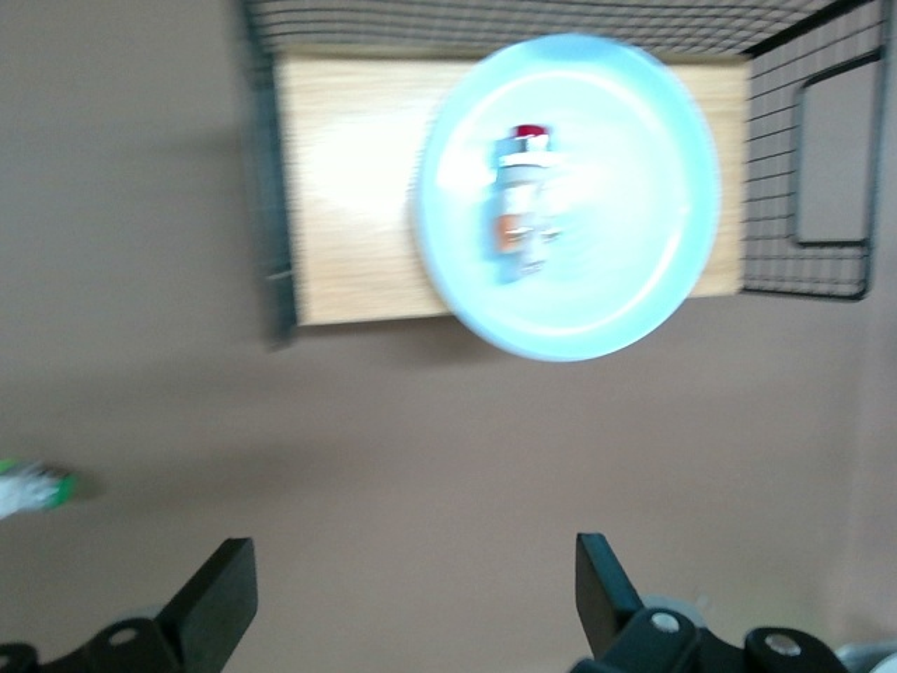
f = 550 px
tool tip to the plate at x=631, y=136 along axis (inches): 7.1
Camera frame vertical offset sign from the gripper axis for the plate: up
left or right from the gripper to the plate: right
